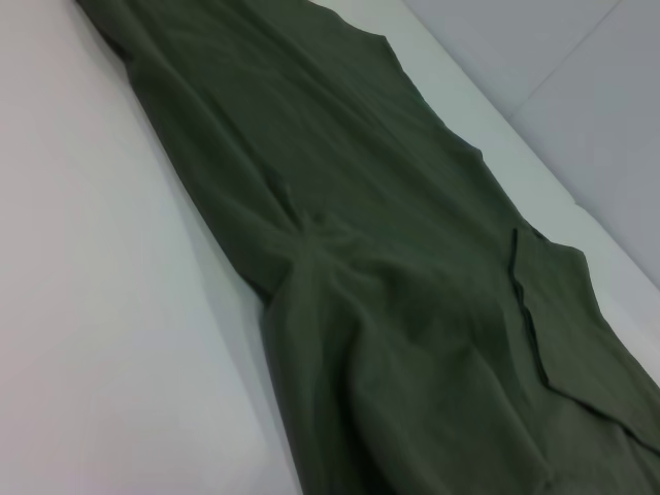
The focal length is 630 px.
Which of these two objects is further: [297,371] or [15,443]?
[297,371]

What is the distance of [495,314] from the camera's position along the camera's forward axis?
42.0cm

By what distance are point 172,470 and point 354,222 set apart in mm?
231

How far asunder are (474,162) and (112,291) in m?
0.49

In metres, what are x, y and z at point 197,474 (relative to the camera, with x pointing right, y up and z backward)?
(-0.041, -0.073, -0.206)

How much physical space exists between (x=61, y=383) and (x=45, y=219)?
74 mm

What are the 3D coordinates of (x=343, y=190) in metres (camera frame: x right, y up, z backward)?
(0.014, 0.043, -0.433)

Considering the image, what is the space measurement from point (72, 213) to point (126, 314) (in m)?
0.05

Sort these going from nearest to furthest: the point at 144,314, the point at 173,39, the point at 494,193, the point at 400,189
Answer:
the point at 144,314, the point at 173,39, the point at 400,189, the point at 494,193

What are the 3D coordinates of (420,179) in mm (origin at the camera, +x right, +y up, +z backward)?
(82, 61, -533)

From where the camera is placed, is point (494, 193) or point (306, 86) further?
point (494, 193)

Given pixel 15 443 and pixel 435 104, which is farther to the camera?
pixel 435 104

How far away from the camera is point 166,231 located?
28.4cm

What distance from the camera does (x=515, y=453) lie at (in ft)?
1.03

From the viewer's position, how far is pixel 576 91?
0.97 m

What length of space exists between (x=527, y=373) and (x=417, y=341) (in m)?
0.11

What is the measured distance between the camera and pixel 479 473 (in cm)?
29.4

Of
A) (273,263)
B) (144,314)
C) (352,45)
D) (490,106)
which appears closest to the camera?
(144,314)

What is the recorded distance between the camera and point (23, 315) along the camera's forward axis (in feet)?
0.68

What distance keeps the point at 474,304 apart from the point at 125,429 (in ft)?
0.87

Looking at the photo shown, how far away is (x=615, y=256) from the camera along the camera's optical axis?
842mm

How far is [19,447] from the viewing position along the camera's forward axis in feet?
0.58

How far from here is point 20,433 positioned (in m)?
0.18
